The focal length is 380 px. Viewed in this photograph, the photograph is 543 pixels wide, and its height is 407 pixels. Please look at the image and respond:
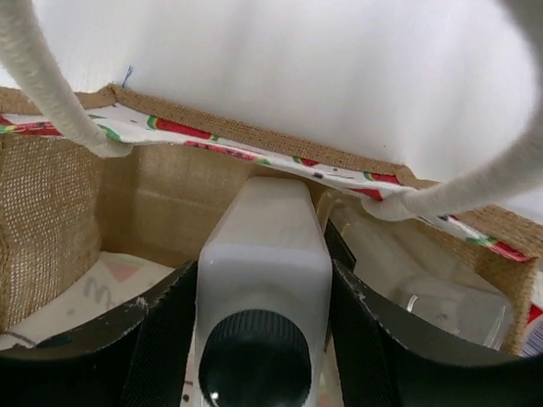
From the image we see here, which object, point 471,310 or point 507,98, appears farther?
point 507,98

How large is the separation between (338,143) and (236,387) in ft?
0.665

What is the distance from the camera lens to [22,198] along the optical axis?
17.2cm

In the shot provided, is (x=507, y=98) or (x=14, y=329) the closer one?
(x=14, y=329)

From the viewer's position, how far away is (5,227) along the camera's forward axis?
164 millimetres

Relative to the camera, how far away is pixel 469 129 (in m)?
0.274

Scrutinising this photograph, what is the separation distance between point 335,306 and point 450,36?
224 millimetres

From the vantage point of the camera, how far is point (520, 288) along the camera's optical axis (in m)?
0.129

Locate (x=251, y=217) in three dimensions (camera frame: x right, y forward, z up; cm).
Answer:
(-0.8, 16.1, -0.6)

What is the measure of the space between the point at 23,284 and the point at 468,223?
198 mm

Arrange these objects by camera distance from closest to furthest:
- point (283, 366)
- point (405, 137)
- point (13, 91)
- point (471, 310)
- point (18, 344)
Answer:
point (283, 366), point (471, 310), point (13, 91), point (18, 344), point (405, 137)

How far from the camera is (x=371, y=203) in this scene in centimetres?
14.7

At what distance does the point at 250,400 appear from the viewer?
0.108 m

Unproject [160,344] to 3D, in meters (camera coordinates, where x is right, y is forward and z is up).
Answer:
(-0.027, 0.094, -0.035)

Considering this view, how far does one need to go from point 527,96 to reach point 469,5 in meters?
0.076

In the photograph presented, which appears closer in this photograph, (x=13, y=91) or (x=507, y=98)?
(x=13, y=91)

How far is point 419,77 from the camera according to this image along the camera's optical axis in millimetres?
267

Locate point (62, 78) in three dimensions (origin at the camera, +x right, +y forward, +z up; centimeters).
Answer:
(-4.7, 8.6, 2.8)

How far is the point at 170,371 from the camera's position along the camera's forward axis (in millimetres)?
102

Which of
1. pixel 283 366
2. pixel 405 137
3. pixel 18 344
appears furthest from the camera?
pixel 405 137

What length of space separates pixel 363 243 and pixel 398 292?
58 mm

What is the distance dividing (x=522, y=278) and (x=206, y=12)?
0.783ft

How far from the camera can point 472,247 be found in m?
0.152
